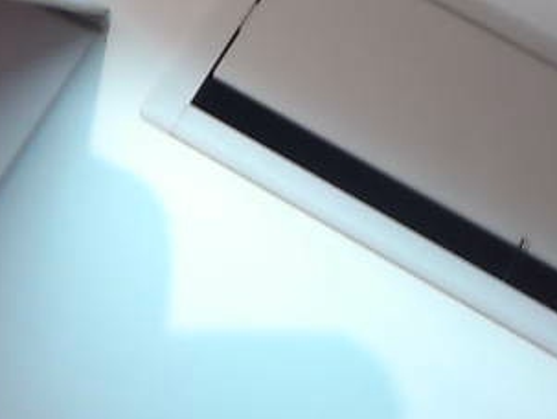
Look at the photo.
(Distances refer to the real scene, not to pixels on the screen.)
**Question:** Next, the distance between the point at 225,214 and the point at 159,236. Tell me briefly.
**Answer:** Roughly 2.4 centimeters in a straight line.

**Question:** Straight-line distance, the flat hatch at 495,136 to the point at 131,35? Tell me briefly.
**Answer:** It comes to 13.6 centimeters.

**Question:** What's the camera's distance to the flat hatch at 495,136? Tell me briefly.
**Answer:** The flat hatch at 495,136 sits about 31.4 centimeters away.

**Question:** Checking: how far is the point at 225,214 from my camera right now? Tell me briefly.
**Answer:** Around 27.5 centimeters.

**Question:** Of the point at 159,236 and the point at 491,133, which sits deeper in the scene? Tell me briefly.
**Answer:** The point at 491,133 lies farther out.

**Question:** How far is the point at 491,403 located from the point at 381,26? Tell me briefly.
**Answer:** It's about 14.0 centimeters.

